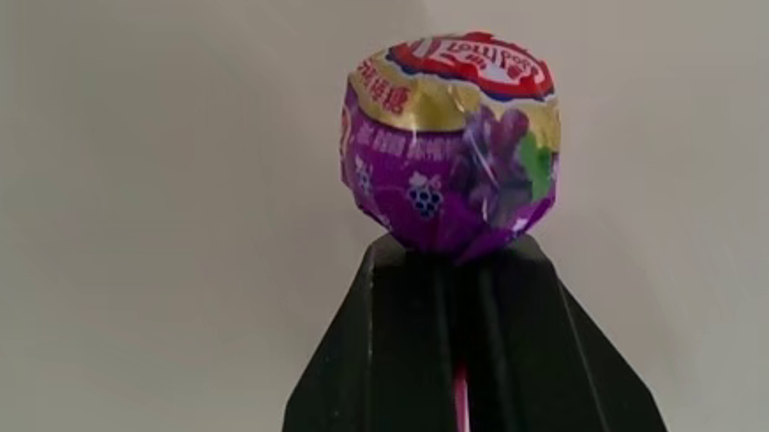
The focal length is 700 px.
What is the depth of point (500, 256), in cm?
7.9
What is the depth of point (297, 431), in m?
0.065
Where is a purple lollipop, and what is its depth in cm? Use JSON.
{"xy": [452, 150], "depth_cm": 7.6}
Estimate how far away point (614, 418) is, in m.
0.064
